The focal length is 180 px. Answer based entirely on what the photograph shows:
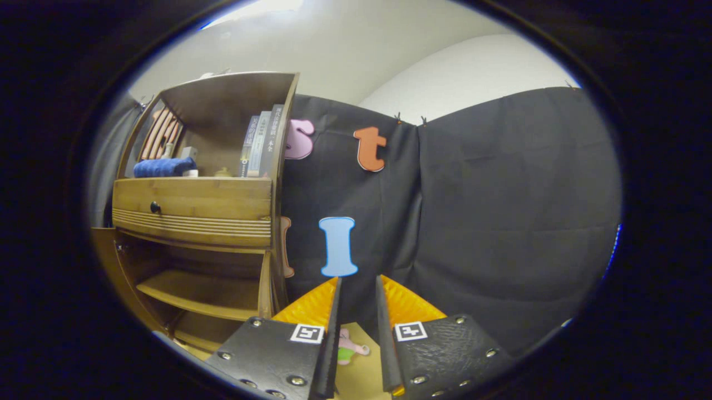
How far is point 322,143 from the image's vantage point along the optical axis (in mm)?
754

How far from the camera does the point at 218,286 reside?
42.7cm

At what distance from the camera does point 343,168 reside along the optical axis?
779mm

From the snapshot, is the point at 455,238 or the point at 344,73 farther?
the point at 344,73

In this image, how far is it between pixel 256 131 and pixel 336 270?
0.664 metres

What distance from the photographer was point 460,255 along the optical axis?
638 millimetres

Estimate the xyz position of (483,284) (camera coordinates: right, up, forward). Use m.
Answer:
(0.502, -0.360, 0.505)

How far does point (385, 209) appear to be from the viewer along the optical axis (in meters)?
0.828

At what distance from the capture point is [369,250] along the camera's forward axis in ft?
2.541

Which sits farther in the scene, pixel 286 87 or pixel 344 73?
pixel 344 73

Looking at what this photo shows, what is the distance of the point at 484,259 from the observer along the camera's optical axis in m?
0.536

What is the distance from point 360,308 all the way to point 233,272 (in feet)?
2.053

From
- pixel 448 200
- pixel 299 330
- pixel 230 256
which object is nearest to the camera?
pixel 299 330

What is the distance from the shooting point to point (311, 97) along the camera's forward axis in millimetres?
759

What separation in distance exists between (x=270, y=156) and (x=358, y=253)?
572 millimetres

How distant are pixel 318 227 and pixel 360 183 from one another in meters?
0.291

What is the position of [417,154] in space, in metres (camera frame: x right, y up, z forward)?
(0.343, 0.319, 0.929)

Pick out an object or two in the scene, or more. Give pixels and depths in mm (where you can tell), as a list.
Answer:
- black cloth wall (500, 223): 510 mm
- folded blue towel (164, 166)
